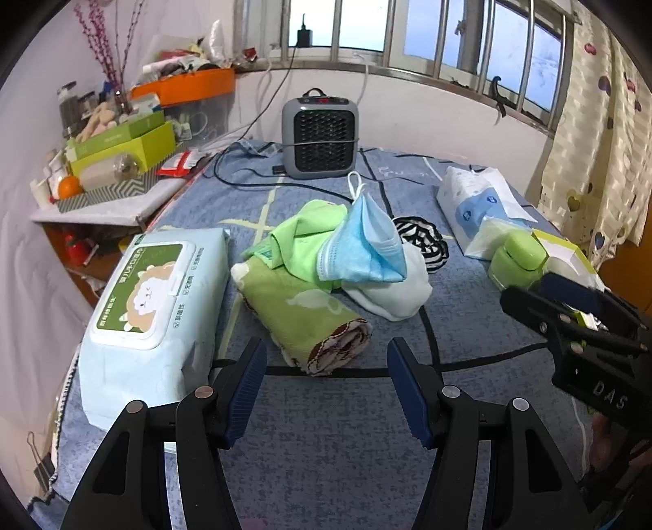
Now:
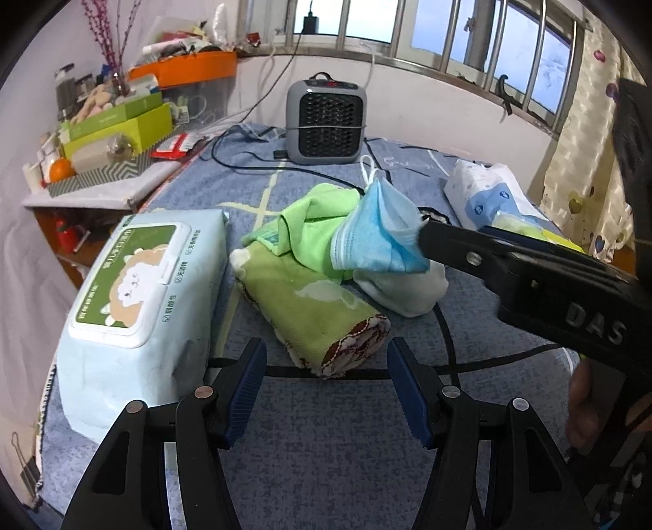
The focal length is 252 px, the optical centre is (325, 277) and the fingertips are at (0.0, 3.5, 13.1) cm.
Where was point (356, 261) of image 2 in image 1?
[338, 272]
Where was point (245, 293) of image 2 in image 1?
[245, 302]
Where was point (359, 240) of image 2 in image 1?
[341, 254]
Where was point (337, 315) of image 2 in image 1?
[322, 319]
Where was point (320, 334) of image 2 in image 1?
[307, 336]
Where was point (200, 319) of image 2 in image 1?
[204, 325]
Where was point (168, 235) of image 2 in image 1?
[175, 253]
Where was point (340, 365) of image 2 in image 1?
[326, 363]
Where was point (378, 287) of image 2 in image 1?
[366, 294]
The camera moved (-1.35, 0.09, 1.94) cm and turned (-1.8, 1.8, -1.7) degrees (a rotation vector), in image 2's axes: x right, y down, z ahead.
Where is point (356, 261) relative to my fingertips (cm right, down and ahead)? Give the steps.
Match in image 1: (338, 272)
Lens distortion: small
With the camera's turn undone = (338, 272) rotated by (1.8, -1.8, 1.7) degrees = (330, 264)
Parallax in x = 330 − 356 = -26 px
Pixels from centre = 330 − 325 = 5 px
Depth = (focal length × move right − pixels from centre × move ahead) / parallax = (252 × (-1.35) − 5 × 1.94) / (-26) = (-340.2 − 9.7) / (-26) = -349.9 / (-26) = 13.5 cm
Right of the camera = (x − centre x) × depth / focal length = (356 − 325) × 13.5 / 252 = 1.7 cm
Down from the camera = (y − centre y) × depth / focal length = (261 − 277) × 13.5 / 252 = -0.9 cm
Offset = (right, down, depth) − fingertips = (1.7, -0.9, 13.5) − (0.0, 3.5, 13.1) = (1.7, -4.4, 0.4) cm
Would the fingertips close on that exact spot? no
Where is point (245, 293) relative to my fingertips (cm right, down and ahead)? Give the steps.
Match in image 1: (245, 302)
Lens distortion: small
With the camera's turn undone = (245, 302) rotated by (1.8, -1.8, 1.7) degrees = (236, 292)
Parallax in x = 236 − 245 = -9 px, too small to triangulate
Depth ≈ 16.6 cm
Right of the camera = (x − centre x) × depth / focal length = (245 − 325) × 16.6 / 252 = -5.3 cm
Down from the camera = (y − centre y) × depth / focal length = (293 − 277) × 16.6 / 252 = 1.1 cm
Offset = (right, down, depth) − fingertips = (-5.3, 1.1, 16.6) − (0.0, 3.5, 13.1) = (-5.3, -2.4, 3.5) cm
Would the fingertips close on that exact spot? no
